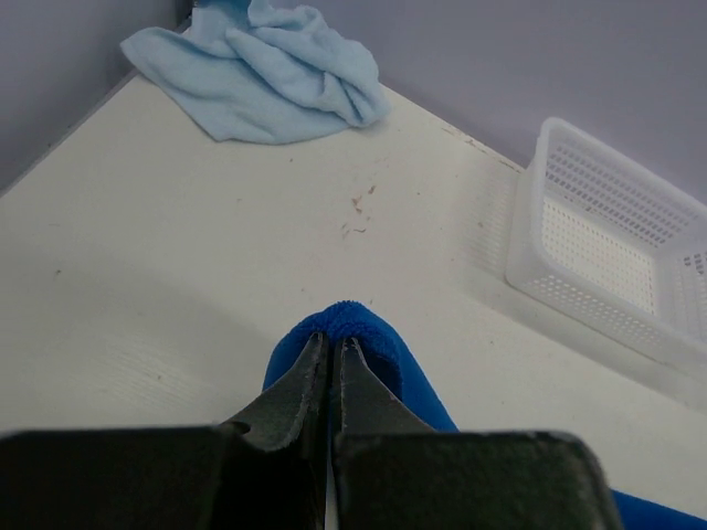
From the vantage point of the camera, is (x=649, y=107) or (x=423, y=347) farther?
(x=649, y=107)

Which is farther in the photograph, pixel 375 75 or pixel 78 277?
pixel 375 75

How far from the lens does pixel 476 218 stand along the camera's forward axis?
1.958 feet

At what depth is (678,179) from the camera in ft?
2.079

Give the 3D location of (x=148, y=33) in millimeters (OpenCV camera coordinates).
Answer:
(-244, -271, 490)

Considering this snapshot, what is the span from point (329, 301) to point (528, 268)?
9.39 inches

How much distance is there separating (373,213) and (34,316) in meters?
0.357

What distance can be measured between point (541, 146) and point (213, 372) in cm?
47.2

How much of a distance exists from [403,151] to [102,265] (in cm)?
39.8

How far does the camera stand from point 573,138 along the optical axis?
594 mm

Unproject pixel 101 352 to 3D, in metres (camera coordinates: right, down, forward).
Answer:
(-0.220, 0.072, 0.362)

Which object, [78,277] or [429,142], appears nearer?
[78,277]

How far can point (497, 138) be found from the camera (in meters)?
0.672

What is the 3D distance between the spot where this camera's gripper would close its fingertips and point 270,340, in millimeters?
286

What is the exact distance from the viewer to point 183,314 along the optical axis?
0.400 metres

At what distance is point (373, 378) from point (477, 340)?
0.433m

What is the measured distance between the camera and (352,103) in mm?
560

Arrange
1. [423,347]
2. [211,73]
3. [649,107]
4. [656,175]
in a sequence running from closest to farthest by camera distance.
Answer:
[423,347] < [211,73] < [649,107] < [656,175]

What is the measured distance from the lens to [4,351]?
339mm

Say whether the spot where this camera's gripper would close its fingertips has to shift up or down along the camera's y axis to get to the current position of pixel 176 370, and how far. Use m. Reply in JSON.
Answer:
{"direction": "down", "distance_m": 0.065}

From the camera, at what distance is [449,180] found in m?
0.609

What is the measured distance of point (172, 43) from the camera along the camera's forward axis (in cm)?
50.3

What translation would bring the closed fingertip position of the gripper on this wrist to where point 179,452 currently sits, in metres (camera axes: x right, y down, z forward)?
(-0.006, -0.010, -0.116)

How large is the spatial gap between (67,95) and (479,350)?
53.4 centimetres

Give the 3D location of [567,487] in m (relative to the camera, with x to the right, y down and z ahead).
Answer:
(0.015, 0.016, 0.031)

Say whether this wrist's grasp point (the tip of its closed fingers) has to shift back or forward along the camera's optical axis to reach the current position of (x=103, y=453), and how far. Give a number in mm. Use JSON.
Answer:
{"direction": "back", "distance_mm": 116}

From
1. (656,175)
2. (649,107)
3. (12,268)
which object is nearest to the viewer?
(12,268)
